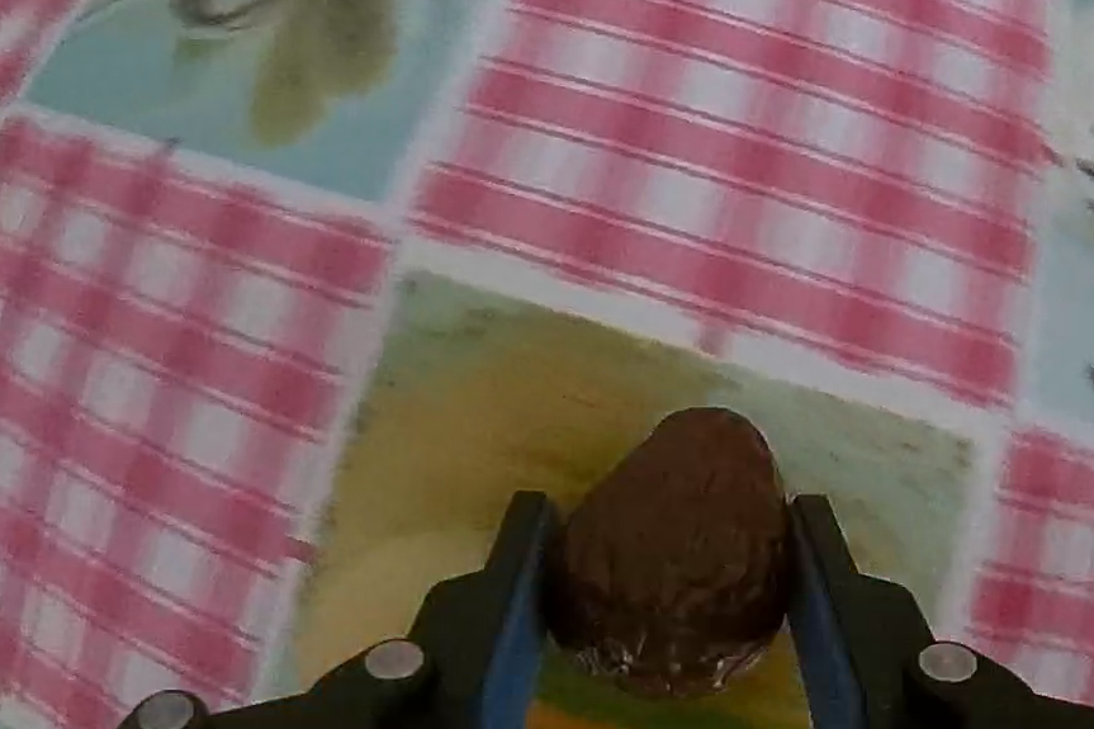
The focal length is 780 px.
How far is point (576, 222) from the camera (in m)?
0.147
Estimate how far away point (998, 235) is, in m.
0.153
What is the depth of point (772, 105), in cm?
15.7
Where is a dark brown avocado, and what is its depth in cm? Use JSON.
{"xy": [669, 544], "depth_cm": 9.7}
